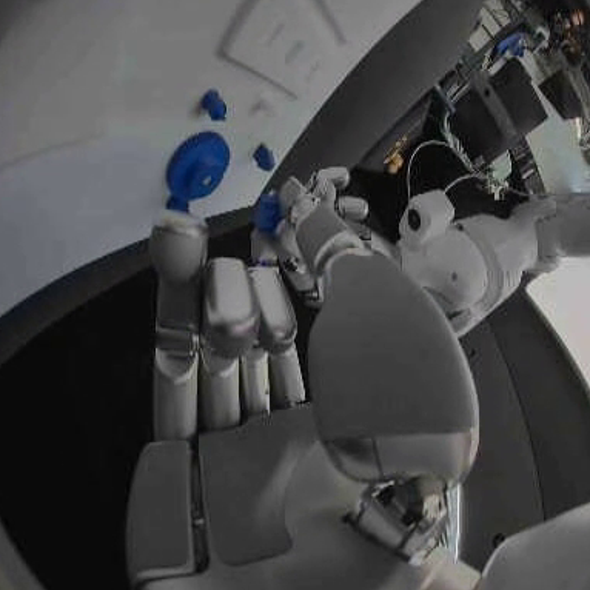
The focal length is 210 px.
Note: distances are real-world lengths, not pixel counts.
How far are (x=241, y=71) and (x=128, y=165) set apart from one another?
98 mm

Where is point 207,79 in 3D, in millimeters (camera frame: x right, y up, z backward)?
(-60, 115, -105)

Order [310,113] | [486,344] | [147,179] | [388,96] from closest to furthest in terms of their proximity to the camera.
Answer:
[147,179], [310,113], [388,96], [486,344]

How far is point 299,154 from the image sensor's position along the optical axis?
0.32 meters

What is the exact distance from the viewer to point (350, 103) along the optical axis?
10.60 inches

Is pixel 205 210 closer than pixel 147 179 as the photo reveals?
No

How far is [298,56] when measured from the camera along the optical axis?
127mm

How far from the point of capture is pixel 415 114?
1066 mm

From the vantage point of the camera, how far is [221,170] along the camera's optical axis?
0.17 metres

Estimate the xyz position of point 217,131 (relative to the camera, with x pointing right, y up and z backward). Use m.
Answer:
(-0.068, 0.112, -0.153)

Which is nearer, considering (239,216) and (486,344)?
(239,216)

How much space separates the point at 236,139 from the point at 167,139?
0.07 meters

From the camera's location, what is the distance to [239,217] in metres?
0.35

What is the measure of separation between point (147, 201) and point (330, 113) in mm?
259

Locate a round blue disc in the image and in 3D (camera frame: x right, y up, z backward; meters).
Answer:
(197, 162), at (-0.080, 0.086, -0.148)

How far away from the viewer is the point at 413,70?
0.870 ft

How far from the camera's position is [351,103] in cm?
27.0

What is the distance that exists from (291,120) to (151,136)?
16.0 centimetres
